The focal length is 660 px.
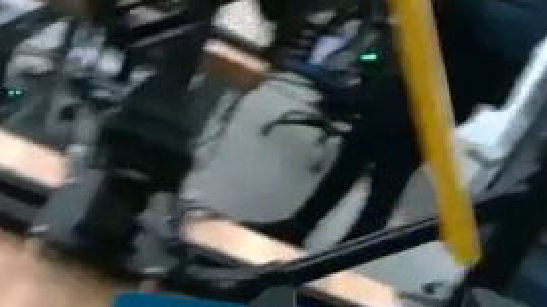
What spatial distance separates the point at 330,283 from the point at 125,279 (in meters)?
0.247

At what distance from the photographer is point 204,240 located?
71.6 centimetres

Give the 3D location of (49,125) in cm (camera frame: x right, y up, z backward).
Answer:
(-79.8, 9.7, -246.1)

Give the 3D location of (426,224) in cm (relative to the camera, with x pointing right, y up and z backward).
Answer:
(14.5, -6.8, -61.2)

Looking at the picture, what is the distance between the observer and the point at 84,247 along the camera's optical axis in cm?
61.8

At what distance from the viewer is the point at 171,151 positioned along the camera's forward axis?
0.607m

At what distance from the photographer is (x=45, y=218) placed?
629mm

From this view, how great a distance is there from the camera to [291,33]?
231mm

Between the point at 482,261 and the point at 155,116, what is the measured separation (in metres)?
0.347

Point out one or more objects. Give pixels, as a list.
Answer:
- yellow pencil (409, 39)

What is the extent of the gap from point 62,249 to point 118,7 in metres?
0.421

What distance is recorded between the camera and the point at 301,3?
0.220 m

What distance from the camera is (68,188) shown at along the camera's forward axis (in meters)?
0.685

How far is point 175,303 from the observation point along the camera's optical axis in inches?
20.35
